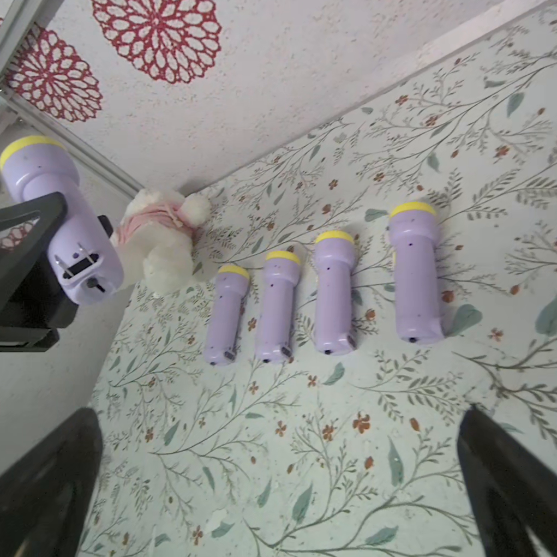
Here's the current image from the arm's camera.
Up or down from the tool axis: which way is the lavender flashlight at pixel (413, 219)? Down
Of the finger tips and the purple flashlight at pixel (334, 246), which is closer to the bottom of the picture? The finger tips
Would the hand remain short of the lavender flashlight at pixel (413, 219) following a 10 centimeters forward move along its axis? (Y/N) Y
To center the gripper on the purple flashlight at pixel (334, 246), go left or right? Right
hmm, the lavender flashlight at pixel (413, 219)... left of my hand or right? Right
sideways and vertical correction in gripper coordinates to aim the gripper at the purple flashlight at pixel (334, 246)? 5.6 centimeters right, 11.2 centimeters down
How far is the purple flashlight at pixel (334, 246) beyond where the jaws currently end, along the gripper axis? 28.9 centimeters
